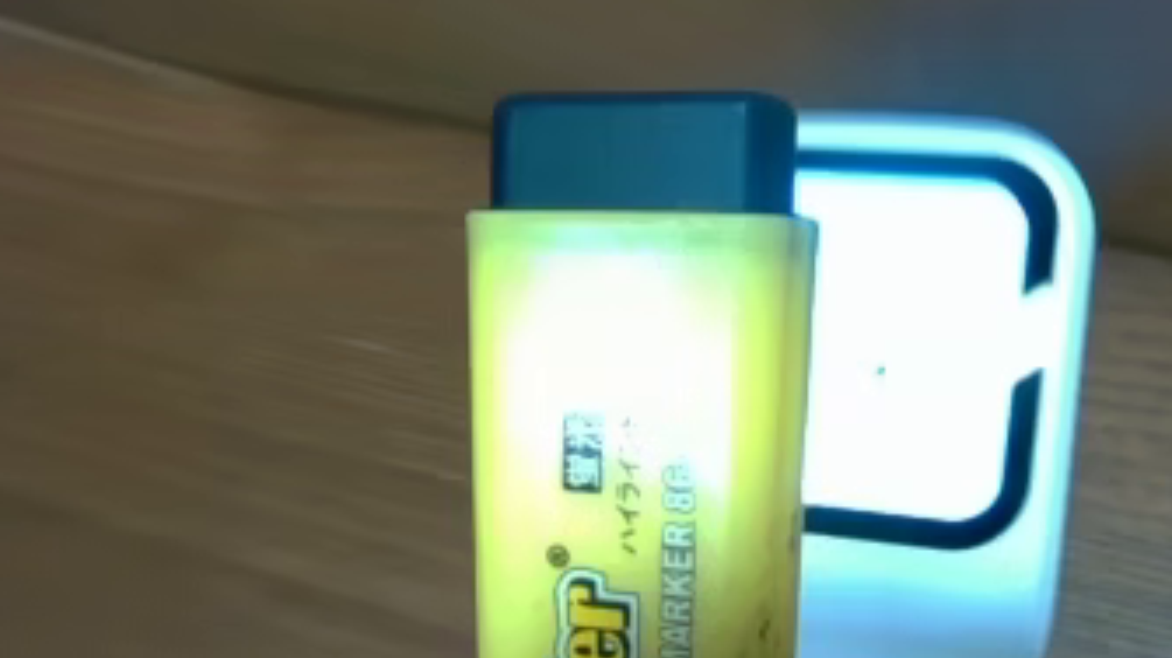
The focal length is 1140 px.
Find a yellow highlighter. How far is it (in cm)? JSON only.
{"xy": [641, 250], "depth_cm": 7.5}
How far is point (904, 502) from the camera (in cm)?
24.1
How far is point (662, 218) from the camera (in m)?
0.075
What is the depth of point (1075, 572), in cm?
29.6
